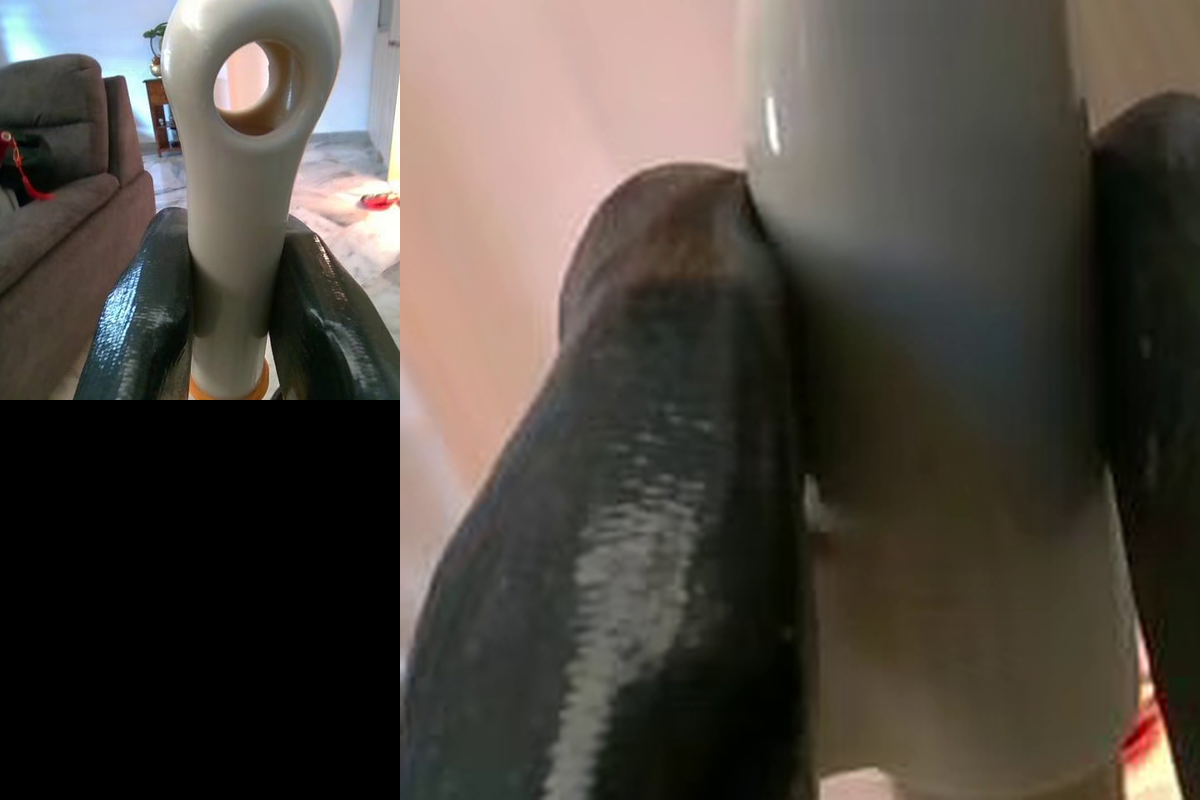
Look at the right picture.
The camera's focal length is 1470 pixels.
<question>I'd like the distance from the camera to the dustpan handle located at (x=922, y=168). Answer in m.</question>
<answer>0.079 meters.</answer>
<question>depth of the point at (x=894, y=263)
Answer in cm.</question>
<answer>Approximately 8.2 centimeters.</answer>
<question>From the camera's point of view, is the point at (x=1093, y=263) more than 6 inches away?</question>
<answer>no</answer>
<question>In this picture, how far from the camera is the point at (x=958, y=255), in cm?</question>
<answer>Around 8.2 centimeters.</answer>
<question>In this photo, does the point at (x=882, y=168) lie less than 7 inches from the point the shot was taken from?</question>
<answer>yes</answer>
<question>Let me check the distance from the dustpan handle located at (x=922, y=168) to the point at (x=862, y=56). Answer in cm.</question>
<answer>0.7 centimeters</answer>
